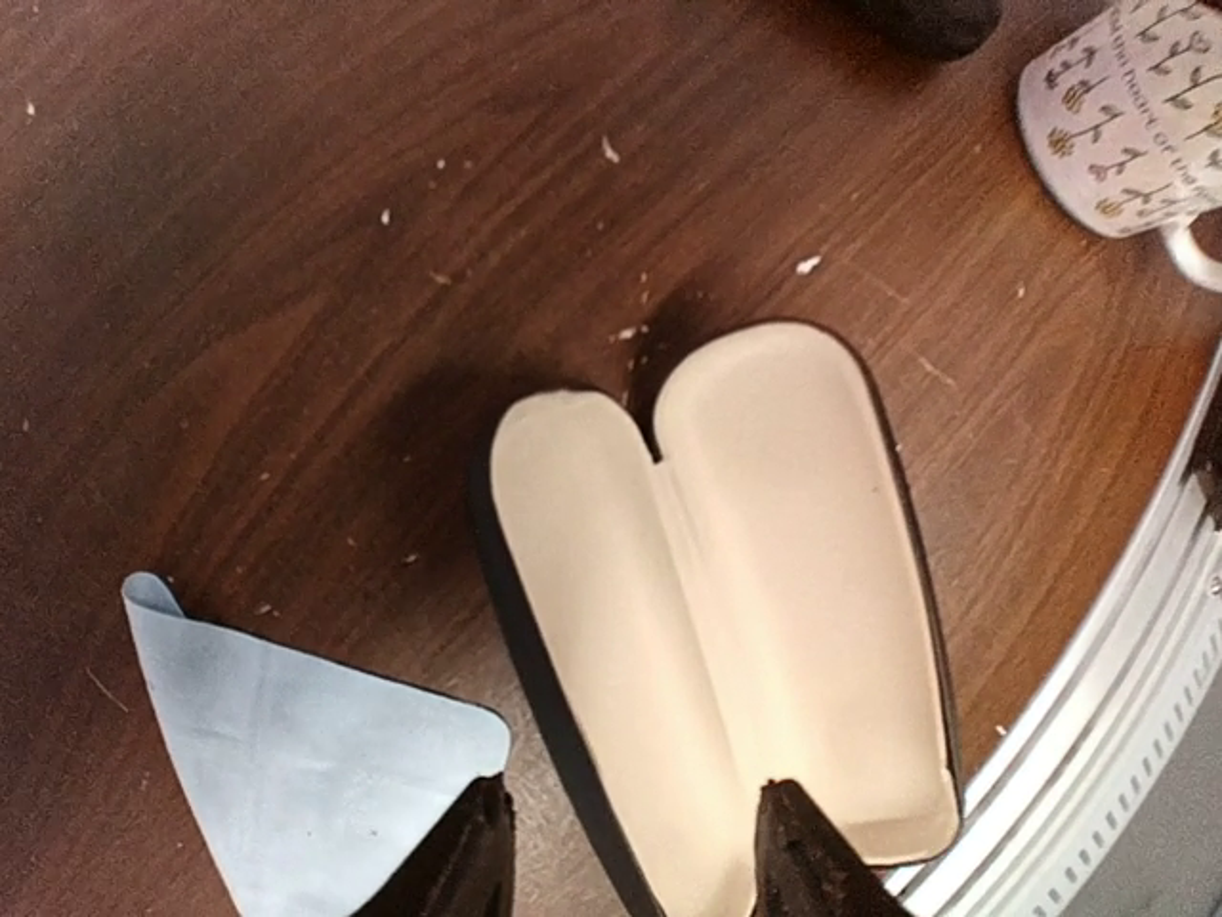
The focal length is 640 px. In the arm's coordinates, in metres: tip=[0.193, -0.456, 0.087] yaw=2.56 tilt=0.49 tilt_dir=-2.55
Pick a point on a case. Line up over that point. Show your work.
Case: at (715, 597)
Spot straight below the gripper: (576, 676)
Gap right in the picture ≈ 0.035 m
Gap up in the picture ≈ 0.023 m
Picture right, in the arm's axes = (cos(yaw), sin(yaw)) = (cos(2.56), sin(2.56)) = (-0.836, 0.549)
Picture up, in the arm's axes = (-sin(yaw), cos(yaw)) = (-0.549, -0.836)
Move = gap right × picture right + gap up × picture up = 0.035 × (-0.836, 0.549) + 0.023 × (-0.549, -0.836) = (-0.042, 0.000) m
New position = tip + move = (0.193, -0.456) + (-0.042, 0.000) = (0.151, -0.456) m
Length of the move = √((-0.042)² + 0.000²) = 0.042 m
Lined up to begin with (within 0.02 m)? 0.042 ≥ 0.02, so no
